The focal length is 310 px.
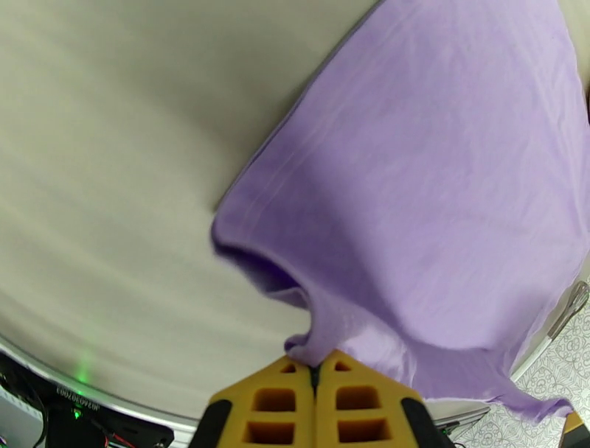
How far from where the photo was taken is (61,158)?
0.113m

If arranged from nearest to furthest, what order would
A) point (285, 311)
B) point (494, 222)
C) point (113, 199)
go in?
point (113, 199) < point (285, 311) < point (494, 222)

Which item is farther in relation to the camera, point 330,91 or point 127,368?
point 127,368

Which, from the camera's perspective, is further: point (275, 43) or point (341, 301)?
point (341, 301)

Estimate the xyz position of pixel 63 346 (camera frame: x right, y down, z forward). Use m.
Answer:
(-0.172, 0.091, 0.149)

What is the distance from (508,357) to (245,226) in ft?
1.734

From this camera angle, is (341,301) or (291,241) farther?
(341,301)

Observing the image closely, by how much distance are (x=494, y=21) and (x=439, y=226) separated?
166 mm

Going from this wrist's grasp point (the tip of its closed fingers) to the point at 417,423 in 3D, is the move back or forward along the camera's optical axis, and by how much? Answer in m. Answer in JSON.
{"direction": "back", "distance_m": 0.041}

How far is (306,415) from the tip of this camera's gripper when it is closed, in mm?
34

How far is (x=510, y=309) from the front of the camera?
32.6cm

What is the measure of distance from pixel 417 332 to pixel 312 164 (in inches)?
7.50

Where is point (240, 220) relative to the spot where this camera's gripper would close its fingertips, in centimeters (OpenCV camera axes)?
(-3.5, -4.7, 6.7)

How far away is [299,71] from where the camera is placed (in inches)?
5.38

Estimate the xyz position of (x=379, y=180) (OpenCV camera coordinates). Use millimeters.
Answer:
(44, -22, 175)

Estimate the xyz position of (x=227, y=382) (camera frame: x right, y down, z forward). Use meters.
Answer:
(-0.059, 0.125, 0.206)

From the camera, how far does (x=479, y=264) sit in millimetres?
247

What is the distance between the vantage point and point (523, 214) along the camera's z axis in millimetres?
248

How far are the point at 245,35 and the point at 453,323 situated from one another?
301mm

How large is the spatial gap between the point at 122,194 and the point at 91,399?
0.651 feet

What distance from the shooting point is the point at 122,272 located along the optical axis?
0.147 metres

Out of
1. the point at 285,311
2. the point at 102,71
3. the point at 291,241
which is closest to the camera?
the point at 102,71

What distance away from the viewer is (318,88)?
0.468ft

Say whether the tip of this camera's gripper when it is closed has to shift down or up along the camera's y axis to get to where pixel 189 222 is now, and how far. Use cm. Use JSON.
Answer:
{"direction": "up", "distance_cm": 4.6}

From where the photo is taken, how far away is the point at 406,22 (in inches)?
5.51

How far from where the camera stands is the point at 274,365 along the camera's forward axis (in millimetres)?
78

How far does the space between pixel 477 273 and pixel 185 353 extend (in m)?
0.254
